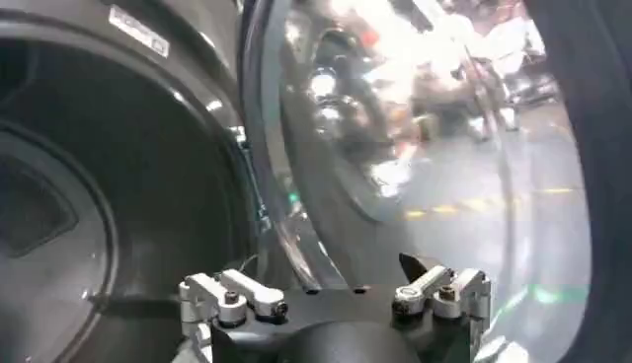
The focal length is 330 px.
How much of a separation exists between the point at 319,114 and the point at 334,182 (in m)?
0.158

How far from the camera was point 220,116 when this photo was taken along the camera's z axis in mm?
438

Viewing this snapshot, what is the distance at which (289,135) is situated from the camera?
0.691 meters

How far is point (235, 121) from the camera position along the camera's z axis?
45.4cm

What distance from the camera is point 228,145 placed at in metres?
0.443

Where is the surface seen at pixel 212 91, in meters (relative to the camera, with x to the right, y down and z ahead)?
(-0.135, -0.122, 0.435)

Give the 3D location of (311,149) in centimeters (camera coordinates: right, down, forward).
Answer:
(-0.5, -7.1, 71.7)

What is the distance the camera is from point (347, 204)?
792 millimetres

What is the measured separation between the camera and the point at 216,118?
431mm

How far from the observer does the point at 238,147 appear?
1.477ft

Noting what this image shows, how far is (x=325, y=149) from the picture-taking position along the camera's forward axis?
73.3 centimetres

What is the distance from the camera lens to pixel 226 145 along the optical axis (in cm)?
44.1

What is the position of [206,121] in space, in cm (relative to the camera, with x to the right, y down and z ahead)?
(-13.8, -7.8, 42.1)
